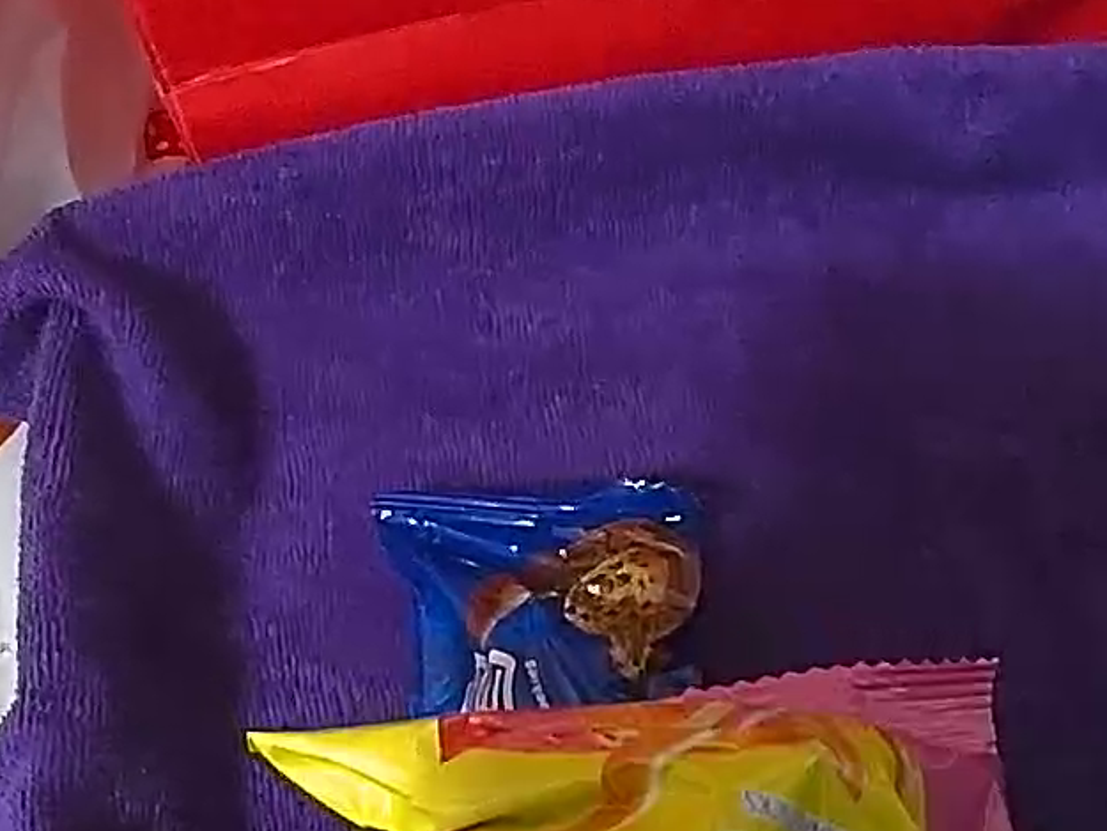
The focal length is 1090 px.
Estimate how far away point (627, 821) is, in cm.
9.1
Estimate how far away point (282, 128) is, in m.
0.184
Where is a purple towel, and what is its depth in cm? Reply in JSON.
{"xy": [891, 307], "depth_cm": 20.8}
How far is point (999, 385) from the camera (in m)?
0.203
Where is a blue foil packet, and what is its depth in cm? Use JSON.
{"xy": [546, 603], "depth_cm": 16.4}
